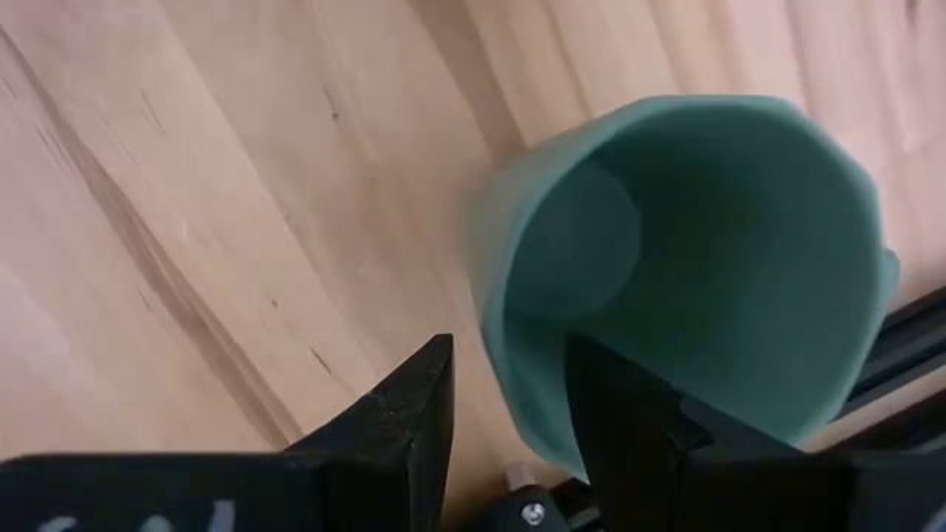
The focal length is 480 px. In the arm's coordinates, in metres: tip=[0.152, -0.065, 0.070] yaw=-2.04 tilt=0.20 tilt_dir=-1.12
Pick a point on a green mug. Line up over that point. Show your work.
Green mug: pixel (695, 266)
Spot straight below the gripper: (471, 272)
Gap right in the image ≈ 0.071 m
Gap up in the image ≈ 0.009 m
Image right, in the arm's axes = (cos(yaw), sin(yaw)) = (cos(-2.04), sin(-2.04)) = (-0.452, -0.892)
Image up, in the arm's axes = (-sin(yaw), cos(yaw)) = (0.892, -0.452)
Move = gap right · image right + gap up · image up = 0.071 · (-0.452, -0.892) + 0.009 · (0.892, -0.452) = (-0.024, -0.067) m
Goal = tip + move = (0.152, -0.065) + (-0.024, -0.067) = (0.128, -0.132) m
Length of the move = √((-0.024)² + (-0.067)²) = 0.071 m
Lined up to begin with (within 0.02 m)? 0.071 ≥ 0.02, so no
